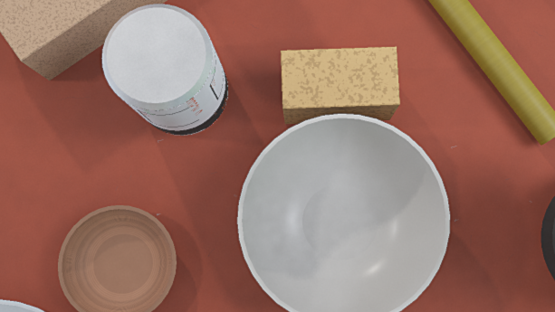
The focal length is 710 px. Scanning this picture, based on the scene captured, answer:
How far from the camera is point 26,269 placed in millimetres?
577

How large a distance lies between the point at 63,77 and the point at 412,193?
29.8cm

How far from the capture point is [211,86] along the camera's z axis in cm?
50.5

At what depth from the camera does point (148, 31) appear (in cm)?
48.5

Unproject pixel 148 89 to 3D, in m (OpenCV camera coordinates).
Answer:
(-0.085, -0.044, 0.480)

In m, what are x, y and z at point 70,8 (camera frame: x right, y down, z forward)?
(-0.154, -0.110, 0.541)

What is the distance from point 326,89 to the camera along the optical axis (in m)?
0.523

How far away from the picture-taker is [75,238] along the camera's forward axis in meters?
0.562

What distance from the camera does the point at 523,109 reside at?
55.8 centimetres

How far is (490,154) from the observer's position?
0.576m

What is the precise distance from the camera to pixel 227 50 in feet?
1.954
